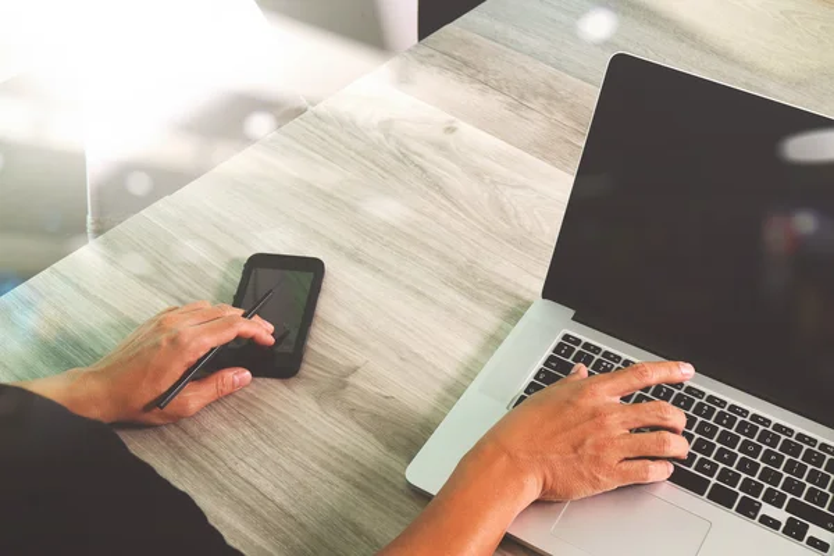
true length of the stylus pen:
134 mm
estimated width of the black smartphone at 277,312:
72 mm
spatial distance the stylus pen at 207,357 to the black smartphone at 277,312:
85 mm
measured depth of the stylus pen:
1009 mm
